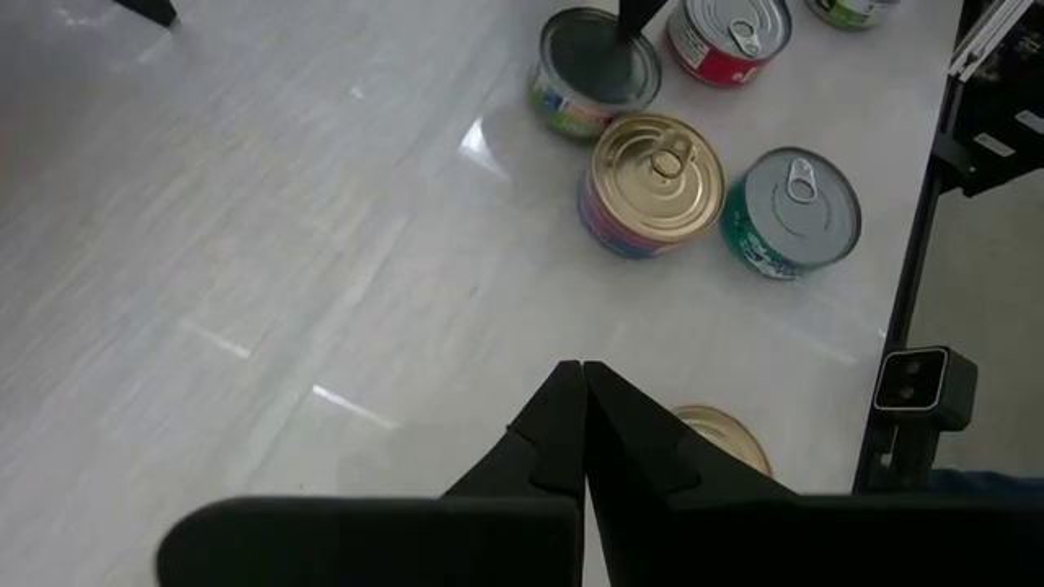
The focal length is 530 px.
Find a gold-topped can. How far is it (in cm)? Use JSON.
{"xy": [654, 178], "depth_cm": 32.4}
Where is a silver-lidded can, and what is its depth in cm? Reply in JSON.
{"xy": [791, 217], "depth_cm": 34.9}
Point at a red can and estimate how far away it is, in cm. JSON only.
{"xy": [726, 33], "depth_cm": 38.1}
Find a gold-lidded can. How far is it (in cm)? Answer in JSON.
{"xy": [738, 439], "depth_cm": 28.5}
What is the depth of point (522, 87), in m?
0.37
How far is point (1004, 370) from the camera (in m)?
1.50
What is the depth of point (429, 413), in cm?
30.1
